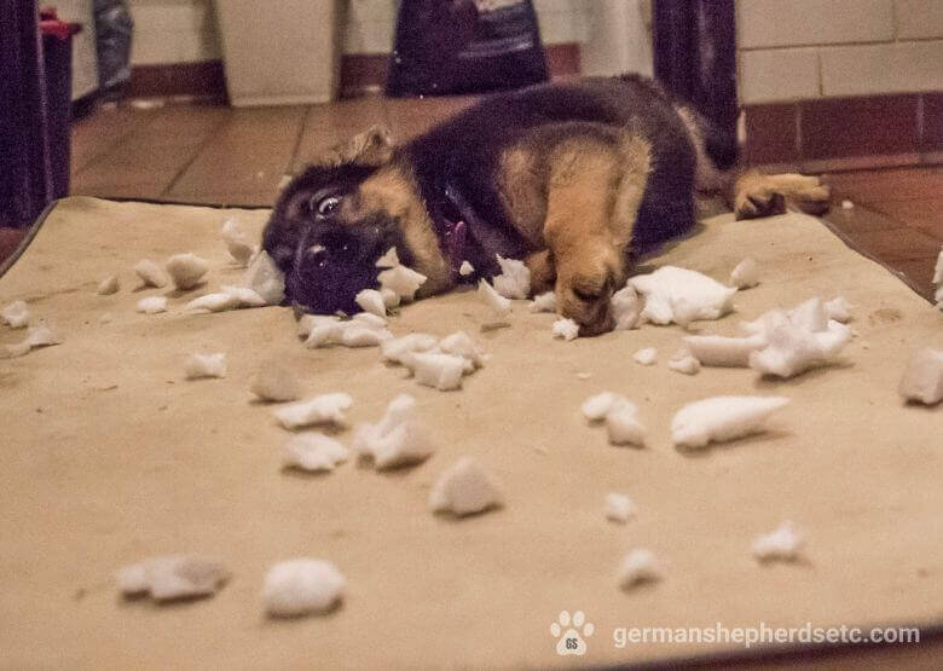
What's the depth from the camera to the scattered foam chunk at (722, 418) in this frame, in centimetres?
109.2 cm

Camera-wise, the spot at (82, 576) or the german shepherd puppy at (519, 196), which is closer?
the spot at (82, 576)

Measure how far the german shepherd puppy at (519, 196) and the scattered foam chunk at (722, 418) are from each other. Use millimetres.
470 mm

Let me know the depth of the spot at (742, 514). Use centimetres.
101.1 cm

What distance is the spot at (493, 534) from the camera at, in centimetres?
101.2 cm

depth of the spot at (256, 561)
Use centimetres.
100.4 cm

